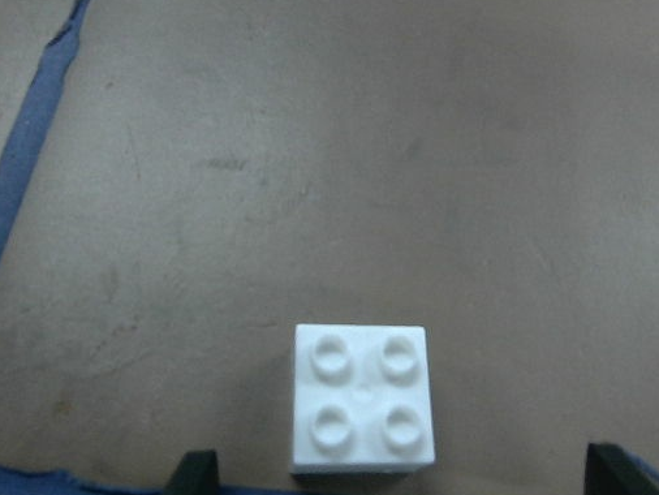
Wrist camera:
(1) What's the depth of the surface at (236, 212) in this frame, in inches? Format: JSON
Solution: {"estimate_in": 7.0}
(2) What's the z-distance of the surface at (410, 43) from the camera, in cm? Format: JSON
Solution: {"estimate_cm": 21.2}
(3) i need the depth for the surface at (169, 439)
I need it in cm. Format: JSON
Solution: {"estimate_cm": 15.1}
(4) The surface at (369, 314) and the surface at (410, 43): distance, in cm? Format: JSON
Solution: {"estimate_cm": 10.2}
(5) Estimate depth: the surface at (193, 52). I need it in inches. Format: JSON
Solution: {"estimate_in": 7.9}
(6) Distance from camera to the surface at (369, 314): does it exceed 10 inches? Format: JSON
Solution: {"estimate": false}
